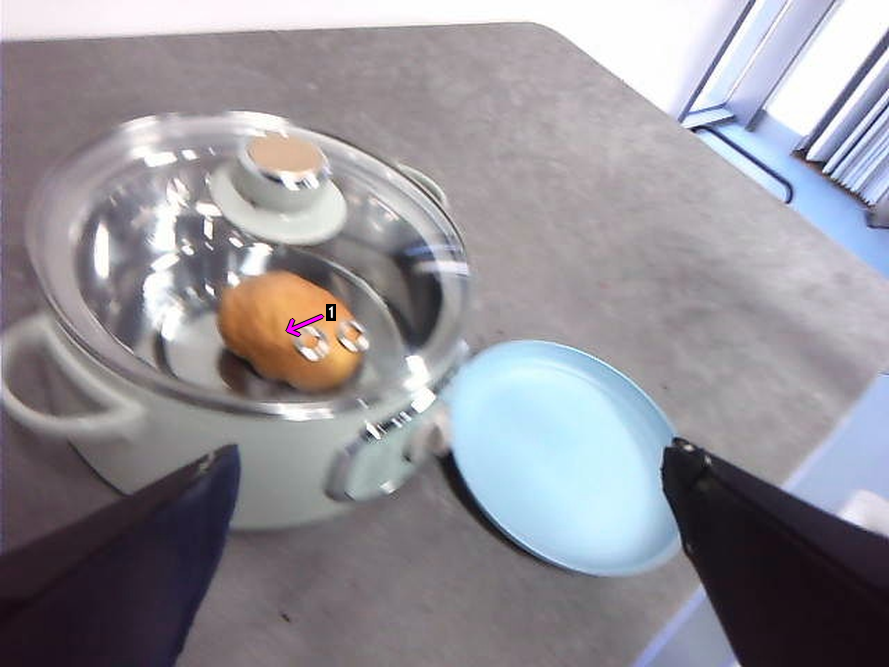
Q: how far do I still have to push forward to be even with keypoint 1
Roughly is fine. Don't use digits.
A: Twenty-three centimetres
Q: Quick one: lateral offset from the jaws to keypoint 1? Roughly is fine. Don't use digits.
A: Ten centimetres to the left
